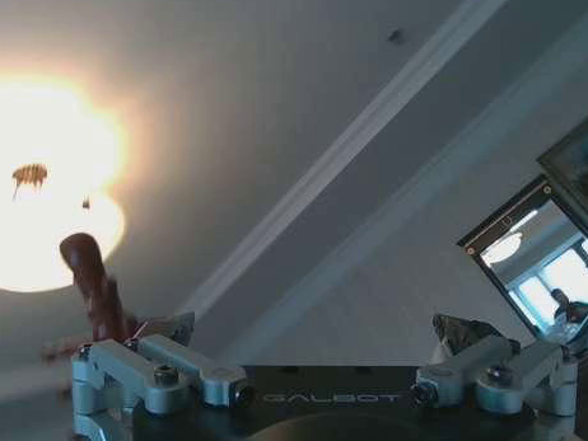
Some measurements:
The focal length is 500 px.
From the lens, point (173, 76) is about 2.0 m away.
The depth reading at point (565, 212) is 3.2 m.
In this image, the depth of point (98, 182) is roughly 2.3 m.
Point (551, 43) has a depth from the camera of 3.2 m.
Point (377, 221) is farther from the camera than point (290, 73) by 1.7 m.
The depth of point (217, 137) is 2.5 m.
